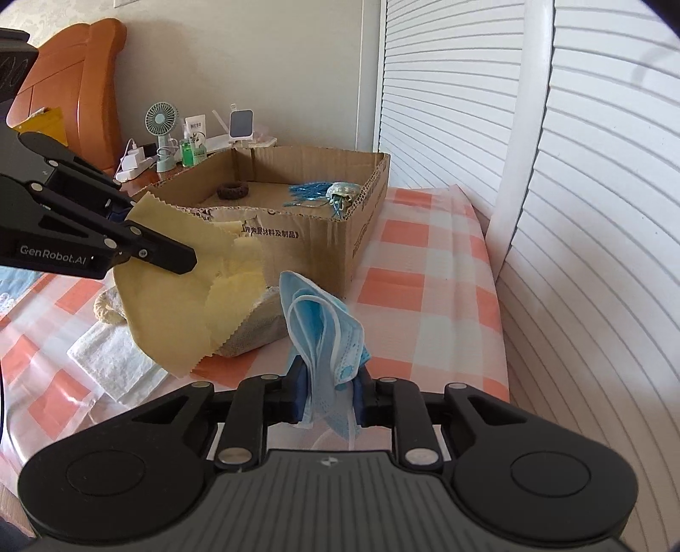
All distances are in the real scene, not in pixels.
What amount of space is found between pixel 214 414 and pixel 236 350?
0.461ft

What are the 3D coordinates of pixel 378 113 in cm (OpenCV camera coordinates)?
(16.5, -58.8, 91.5)

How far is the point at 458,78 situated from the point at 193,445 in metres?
0.620

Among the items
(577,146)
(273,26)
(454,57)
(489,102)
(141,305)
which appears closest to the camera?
(141,305)

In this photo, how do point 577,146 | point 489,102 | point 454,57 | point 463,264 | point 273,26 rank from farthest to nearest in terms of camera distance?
1. point 273,26
2. point 454,57
3. point 489,102
4. point 463,264
5. point 577,146

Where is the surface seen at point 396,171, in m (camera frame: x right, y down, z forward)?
(0.195, -0.342, 0.841)

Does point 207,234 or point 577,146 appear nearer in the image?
point 207,234

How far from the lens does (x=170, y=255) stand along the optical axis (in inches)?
6.43

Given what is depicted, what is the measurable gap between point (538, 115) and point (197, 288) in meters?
0.361

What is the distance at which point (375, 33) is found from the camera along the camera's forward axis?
75.9 centimetres

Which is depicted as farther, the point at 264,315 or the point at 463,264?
the point at 463,264

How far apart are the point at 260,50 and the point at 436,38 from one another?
1.965 feet

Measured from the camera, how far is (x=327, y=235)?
0.758 feet

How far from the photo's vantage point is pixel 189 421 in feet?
0.212

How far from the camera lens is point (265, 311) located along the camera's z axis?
222 mm

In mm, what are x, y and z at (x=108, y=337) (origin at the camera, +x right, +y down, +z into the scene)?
(-195, 41, 230)

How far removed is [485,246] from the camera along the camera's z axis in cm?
38.8

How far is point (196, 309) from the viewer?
0.591 ft

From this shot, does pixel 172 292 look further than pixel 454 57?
No

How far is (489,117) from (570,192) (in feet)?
0.747

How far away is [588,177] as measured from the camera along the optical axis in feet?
0.657

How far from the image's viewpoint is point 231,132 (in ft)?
2.446

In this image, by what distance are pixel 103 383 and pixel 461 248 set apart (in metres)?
0.381
